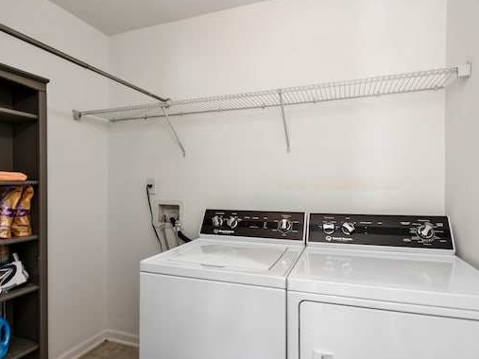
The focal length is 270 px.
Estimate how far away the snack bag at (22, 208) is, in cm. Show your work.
Endpoints: (25, 186), (22, 237)
True span ≈ 29.6 cm
Span in the image = √((25 − 22)² + (237 − 186)²) = 51 px
Distance = focal length × true span ÷ span in the image = 270 × 29.6 ÷ 51 = 156.7 cm
